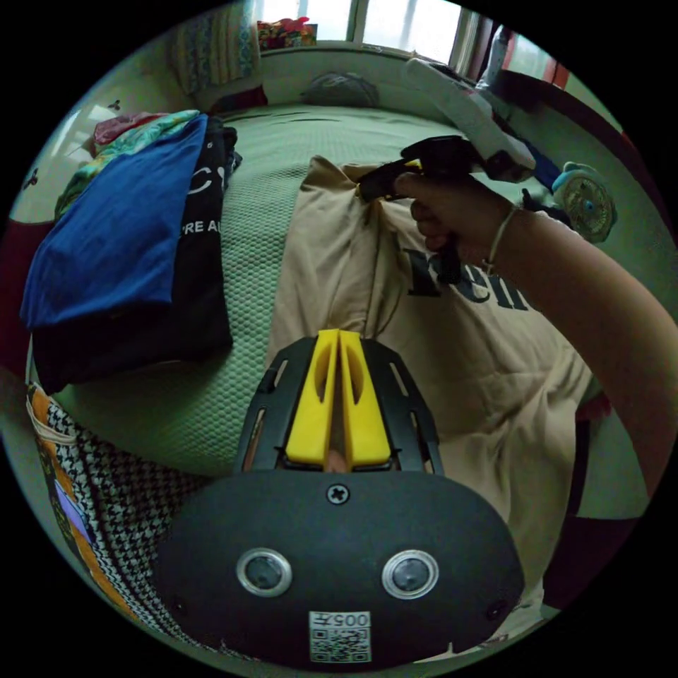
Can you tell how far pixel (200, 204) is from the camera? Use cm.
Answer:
around 18.6 centimetres
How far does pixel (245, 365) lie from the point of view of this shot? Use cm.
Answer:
around 22.7 centimetres
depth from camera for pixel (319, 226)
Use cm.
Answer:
around 27.3 centimetres
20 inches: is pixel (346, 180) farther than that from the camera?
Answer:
no
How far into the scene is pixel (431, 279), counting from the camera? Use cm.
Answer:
around 26.7 centimetres
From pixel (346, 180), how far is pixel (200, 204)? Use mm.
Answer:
around 264 millimetres
